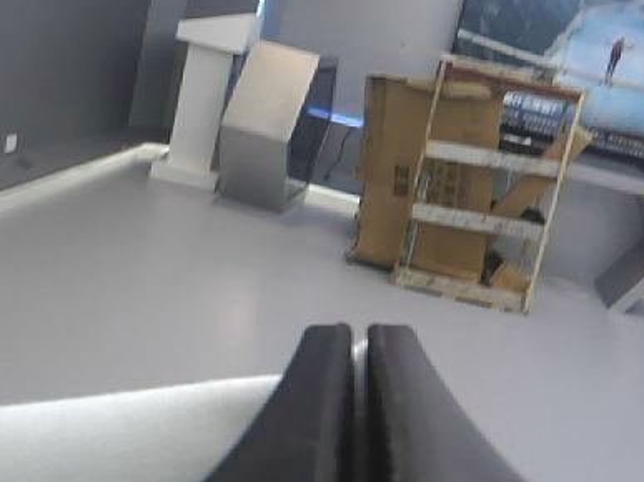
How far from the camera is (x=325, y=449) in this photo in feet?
0.288

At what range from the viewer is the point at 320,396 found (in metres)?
0.099

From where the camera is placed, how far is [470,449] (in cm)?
8.6

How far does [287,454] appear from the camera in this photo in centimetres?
8.6

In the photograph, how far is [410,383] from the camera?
0.102 m

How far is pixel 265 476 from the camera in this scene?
0.271ft
